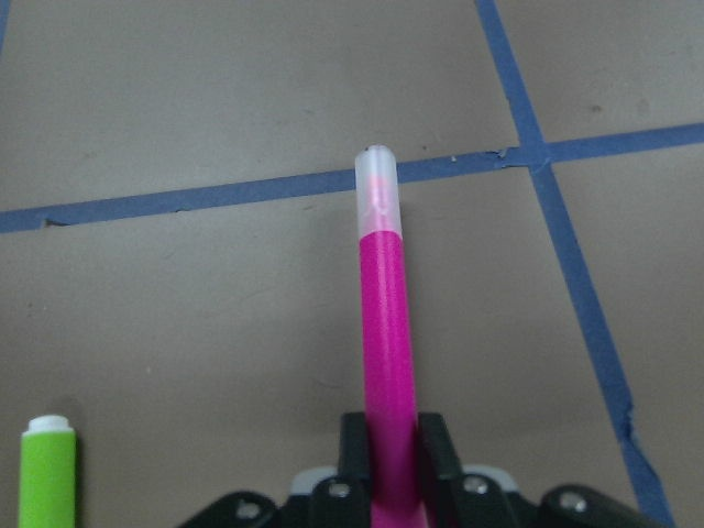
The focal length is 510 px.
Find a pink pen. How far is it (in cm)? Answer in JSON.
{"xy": [389, 391], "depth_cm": 15.1}
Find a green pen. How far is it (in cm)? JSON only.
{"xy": [47, 461], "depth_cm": 16.1}
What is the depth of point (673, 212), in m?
0.205
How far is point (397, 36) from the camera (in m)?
0.244
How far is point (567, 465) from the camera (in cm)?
16.9
